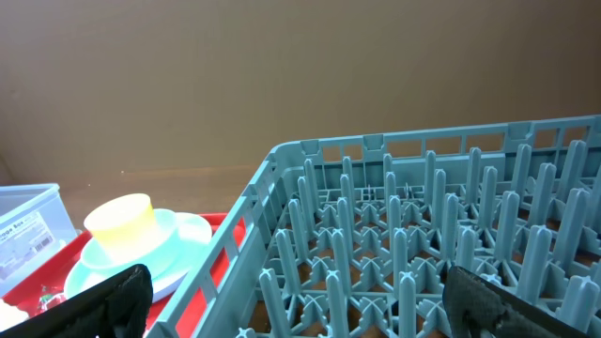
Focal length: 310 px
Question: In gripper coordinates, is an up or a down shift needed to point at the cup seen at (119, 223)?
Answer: down

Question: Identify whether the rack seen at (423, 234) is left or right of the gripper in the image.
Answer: right

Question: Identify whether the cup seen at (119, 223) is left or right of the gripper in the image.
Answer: left

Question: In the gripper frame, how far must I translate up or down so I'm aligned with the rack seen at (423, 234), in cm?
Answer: 14.3 down

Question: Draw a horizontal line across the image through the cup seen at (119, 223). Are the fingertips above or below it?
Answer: below

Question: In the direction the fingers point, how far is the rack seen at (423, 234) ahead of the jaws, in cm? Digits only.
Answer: 21.5

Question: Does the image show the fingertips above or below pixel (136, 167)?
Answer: below

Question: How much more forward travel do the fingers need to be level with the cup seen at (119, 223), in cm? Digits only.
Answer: 21.3

